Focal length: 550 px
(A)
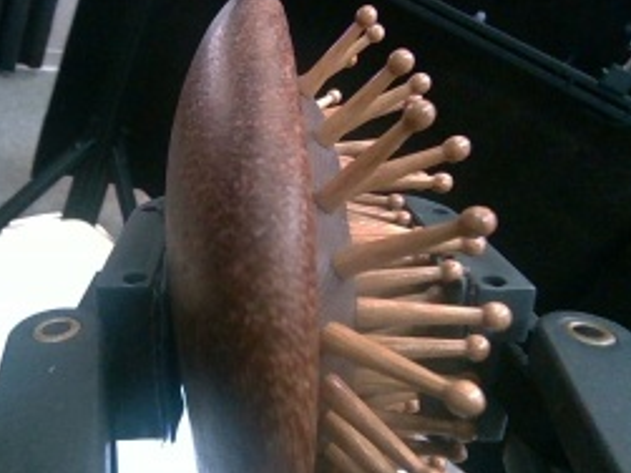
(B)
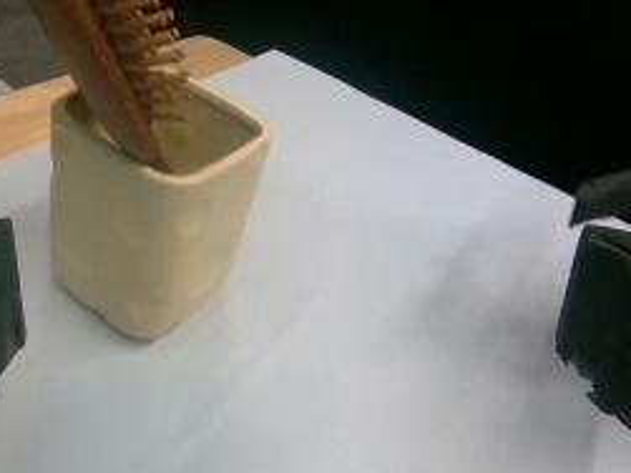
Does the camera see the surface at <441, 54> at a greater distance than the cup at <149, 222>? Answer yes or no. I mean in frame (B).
Yes
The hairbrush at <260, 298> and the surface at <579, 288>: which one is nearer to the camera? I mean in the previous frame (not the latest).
The hairbrush at <260, 298>
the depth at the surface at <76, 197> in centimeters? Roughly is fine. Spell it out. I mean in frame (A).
One hundred forty-seven centimetres
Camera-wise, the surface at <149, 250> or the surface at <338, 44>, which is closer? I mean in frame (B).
The surface at <149, 250>
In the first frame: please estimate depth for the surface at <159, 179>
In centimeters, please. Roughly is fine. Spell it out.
One hundred forty-eight centimetres
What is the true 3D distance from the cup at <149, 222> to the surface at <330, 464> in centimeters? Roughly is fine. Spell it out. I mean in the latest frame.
Fourteen centimetres
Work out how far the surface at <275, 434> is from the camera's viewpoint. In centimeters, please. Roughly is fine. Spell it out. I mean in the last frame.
Twenty-seven centimetres
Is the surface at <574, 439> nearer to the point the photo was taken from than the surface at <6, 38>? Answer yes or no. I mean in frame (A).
Yes
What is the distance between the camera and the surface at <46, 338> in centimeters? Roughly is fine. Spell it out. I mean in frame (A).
Seven centimetres
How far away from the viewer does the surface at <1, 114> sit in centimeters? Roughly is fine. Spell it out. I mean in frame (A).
One hundred eighty-six centimetres
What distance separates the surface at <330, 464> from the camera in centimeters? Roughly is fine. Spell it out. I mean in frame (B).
Twenty-seven centimetres
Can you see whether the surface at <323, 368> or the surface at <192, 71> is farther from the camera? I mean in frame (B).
The surface at <192, 71>
